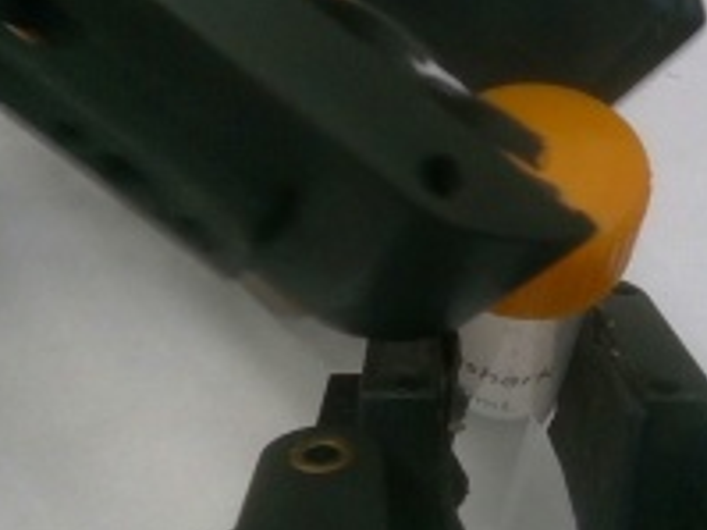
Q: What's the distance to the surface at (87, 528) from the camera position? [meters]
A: Around 0.203 m
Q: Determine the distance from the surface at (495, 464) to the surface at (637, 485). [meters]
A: Around 0.138 m
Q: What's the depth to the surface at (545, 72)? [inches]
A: Around 3.4 in
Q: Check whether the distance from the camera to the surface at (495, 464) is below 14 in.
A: Yes
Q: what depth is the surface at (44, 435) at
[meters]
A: Around 0.219 m
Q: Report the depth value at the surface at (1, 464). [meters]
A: Around 0.215 m
